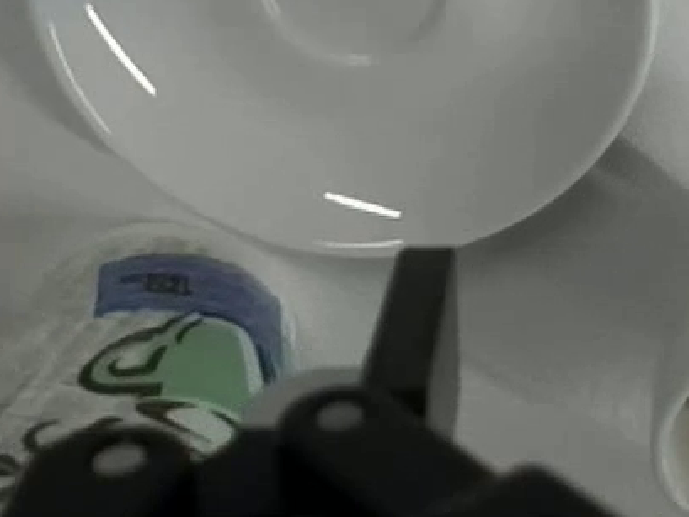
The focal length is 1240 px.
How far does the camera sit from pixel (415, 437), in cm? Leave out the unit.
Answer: 11.4
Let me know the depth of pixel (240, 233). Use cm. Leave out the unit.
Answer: 29.8
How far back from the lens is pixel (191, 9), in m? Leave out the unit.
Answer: 0.259
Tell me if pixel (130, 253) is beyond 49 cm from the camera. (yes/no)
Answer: No.
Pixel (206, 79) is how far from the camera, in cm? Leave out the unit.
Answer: 26.7
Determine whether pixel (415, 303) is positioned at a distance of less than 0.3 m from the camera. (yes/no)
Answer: Yes.
